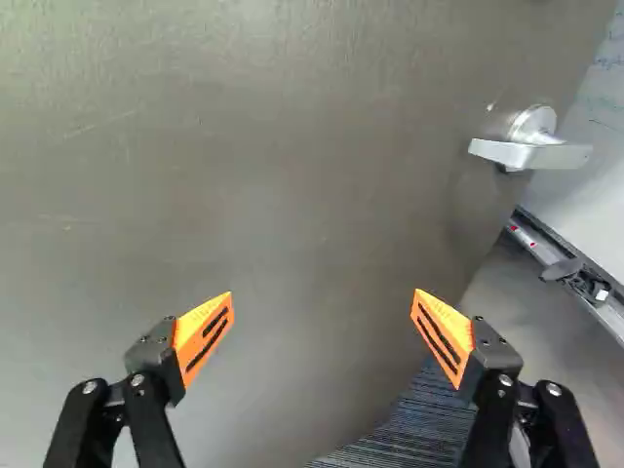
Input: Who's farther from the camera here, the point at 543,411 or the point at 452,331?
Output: The point at 452,331
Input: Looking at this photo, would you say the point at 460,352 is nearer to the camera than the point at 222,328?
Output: Yep
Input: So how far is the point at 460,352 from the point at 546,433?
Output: 1.7 inches
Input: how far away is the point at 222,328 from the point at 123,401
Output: 2.8 inches
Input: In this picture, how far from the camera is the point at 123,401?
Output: 3.9 inches
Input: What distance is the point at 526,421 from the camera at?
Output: 4.0 inches
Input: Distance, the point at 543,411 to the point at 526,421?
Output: 0.5 inches
